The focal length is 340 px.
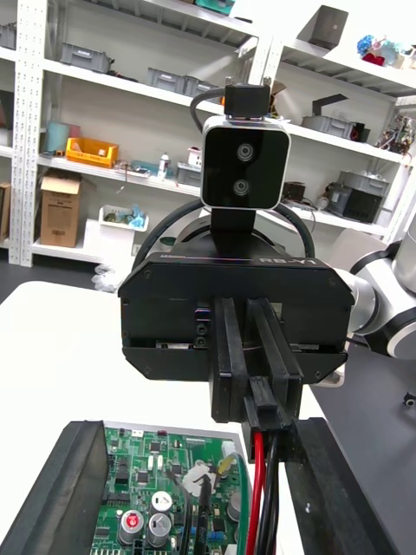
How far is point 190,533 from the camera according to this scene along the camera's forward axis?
0.933 feet

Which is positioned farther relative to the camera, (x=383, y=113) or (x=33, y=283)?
(x=383, y=113)

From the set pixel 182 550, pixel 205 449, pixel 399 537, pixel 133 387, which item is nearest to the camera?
pixel 182 550

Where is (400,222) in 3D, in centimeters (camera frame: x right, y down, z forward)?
(159.9, -44.0, 275.9)

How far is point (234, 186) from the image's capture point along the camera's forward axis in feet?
0.607

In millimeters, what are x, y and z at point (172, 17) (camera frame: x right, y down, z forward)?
(-208, -1622, 2107)

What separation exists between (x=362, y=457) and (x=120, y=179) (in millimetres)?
2132

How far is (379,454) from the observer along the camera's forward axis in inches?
61.27

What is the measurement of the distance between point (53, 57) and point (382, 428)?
291.4 centimetres

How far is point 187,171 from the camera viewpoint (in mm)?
2410

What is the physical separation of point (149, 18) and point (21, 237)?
170.4 cm

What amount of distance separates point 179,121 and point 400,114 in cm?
175.1

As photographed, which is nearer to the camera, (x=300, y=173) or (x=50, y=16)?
(x=50, y=16)

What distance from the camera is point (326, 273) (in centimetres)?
16.9

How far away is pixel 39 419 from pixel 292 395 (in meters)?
0.539

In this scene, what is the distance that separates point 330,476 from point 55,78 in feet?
9.205

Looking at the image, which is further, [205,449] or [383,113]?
[383,113]

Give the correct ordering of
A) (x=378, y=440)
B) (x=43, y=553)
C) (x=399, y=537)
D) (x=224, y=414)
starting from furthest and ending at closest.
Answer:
(x=378, y=440) > (x=399, y=537) > (x=224, y=414) > (x=43, y=553)

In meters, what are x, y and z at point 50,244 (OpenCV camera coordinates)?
(-1.128, -0.235, 2.475)

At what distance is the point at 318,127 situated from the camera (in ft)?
8.190

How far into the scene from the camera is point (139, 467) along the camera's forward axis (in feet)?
1.115

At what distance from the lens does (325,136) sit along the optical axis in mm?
2456

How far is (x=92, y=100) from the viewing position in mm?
2456
